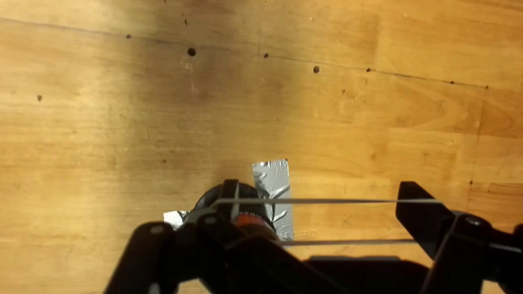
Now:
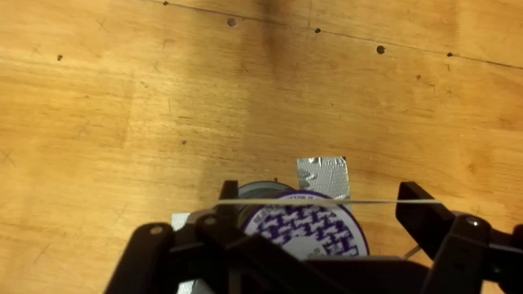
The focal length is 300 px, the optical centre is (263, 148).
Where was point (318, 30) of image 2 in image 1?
[266, 55]
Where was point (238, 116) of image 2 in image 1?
[205, 136]
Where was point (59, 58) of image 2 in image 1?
[38, 98]
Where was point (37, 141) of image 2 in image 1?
[41, 173]
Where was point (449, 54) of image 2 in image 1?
[368, 69]
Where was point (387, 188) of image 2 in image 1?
[316, 178]
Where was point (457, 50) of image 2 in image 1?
[374, 66]
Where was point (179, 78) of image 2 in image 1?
[153, 108]
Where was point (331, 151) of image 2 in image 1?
[276, 156]
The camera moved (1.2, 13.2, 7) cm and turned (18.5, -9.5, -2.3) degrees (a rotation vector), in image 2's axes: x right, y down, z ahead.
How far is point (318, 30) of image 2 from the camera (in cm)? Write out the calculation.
Match in image 1: (266, 55)
Lens distortion: small
Corrected for the turn = (266, 55) rotated by (-18.5, 9.5, 2.3) degrees = (317, 155)
Shift in y = 155 − 30 = 125 px
Pixels from centre = 155 − 148 = 7 px
Depth = (focal length × move down − pixels from centre × move ahead) ÷ shift = (300 × 13.2 − 7 × 7) ÷ 125 = (3960 − 49) ÷ 125 = 3911 ÷ 125 = 31.3 cm
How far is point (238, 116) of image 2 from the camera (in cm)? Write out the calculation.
Match in image 1: (205, 136)
Lens distortion: small
Corrected for the turn = (205, 136) rotated by (-18.5, 9.5, 2.3) degrees = (253, 233)
Shift in y = 233 − 116 = 117 px
Pixels from centre = 233 − 148 = 85 px
Depth = (focal length × move down − pixels from centre × move ahead) ÷ shift = (300 × 13.2 − 85 × 7) ÷ 117 = (3960 − 595) ÷ 117 = 3365 ÷ 117 = 28.8 cm
